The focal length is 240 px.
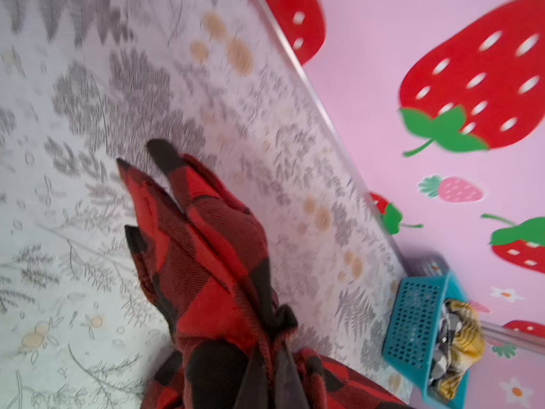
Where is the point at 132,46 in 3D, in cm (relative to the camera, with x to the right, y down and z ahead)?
(-12.9, -13.6, 22.7)

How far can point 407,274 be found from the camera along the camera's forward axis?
0.624m

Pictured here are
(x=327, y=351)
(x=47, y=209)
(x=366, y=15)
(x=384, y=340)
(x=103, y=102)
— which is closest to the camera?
(x=47, y=209)

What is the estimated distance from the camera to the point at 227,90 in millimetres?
288

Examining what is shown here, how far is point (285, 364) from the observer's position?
0.076 m

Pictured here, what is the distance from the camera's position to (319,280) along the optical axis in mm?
398

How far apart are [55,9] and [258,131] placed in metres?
0.202

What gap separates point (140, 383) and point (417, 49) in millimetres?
444

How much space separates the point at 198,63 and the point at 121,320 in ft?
0.833

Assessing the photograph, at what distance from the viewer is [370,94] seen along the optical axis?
1.137 feet

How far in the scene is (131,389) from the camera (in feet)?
0.755

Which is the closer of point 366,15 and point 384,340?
point 366,15

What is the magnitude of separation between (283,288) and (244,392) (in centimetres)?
29.2

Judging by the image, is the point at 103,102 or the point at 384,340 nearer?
the point at 103,102

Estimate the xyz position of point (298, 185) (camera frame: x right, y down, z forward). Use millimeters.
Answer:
(38, -26, 365)

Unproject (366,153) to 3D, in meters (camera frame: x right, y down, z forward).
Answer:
(0.170, -0.086, 0.441)

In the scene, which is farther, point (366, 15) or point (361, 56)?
point (361, 56)

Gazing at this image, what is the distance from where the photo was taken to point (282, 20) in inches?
12.53

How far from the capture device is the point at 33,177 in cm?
18.7

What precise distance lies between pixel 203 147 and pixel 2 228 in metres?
0.169

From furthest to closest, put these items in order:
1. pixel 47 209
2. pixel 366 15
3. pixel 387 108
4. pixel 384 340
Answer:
pixel 384 340
pixel 387 108
pixel 366 15
pixel 47 209

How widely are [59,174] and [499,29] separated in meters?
0.411

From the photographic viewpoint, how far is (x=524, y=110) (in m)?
0.278
